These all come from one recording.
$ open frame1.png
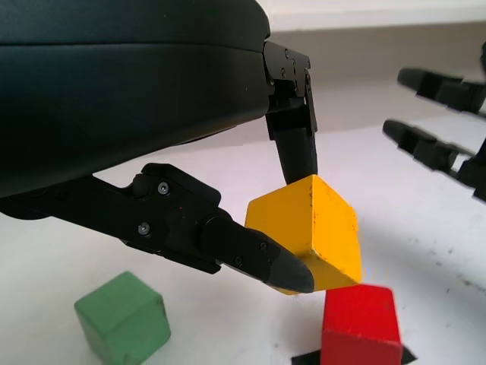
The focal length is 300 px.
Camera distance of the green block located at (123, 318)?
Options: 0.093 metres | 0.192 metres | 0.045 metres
0.192 metres
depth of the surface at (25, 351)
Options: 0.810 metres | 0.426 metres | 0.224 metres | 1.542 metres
0.224 metres
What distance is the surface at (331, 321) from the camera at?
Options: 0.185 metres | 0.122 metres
0.185 metres
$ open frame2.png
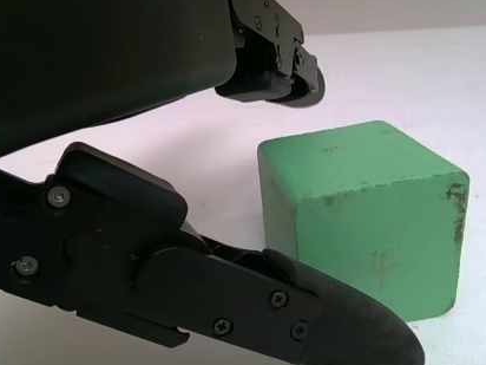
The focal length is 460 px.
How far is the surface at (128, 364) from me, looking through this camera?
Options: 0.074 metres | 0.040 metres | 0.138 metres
0.138 metres
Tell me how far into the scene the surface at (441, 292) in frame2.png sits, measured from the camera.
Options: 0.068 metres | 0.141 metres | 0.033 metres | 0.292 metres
0.141 metres
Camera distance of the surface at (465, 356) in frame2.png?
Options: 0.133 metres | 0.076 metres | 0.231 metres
0.133 metres
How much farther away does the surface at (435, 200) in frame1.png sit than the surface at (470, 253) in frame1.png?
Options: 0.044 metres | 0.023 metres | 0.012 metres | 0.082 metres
0.082 metres
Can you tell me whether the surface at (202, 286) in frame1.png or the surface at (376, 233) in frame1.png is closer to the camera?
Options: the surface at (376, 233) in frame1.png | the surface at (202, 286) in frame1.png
the surface at (202, 286) in frame1.png
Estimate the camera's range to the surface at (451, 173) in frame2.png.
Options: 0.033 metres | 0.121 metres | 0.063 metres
0.121 metres
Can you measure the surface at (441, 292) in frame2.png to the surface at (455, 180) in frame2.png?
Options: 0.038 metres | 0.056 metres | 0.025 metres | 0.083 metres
0.038 metres
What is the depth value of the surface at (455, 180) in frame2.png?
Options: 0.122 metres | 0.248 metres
0.122 metres
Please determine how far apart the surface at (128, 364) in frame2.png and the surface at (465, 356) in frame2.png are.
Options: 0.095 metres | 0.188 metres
0.095 metres
